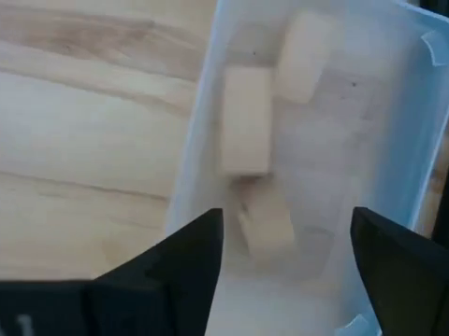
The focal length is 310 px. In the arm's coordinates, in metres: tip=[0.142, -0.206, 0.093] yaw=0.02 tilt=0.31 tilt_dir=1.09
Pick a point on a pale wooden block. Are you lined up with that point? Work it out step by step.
Pale wooden block: pixel (246, 139)
Where the gripper would land: (254, 186)
Error right in the image ≈ -0.008 m
Error up in the image ≈ 0.030 m
Image right, in the arm's axes = (cos(yaw), sin(yaw)) = (cos(0.02), sin(0.02)) = (1.000, 0.020)
Image up, in the arm's axes = (-sin(yaw), cos(yaw)) = (-0.020, 1.000)
Move = error right × image right + error up × image up = -0.008 × (1.000, 0.020) + 0.030 × (-0.020, 1.000) = (-0.009, 0.030) m
Goal = tip + move = (0.142, -0.206) + (-0.009, 0.030) = (0.133, -0.176) m
Length of the move = √((-0.009)² + 0.030²) = 0.031 m
Lined up (within 0.02 m)? 0.031 ≥ 0.02, so no
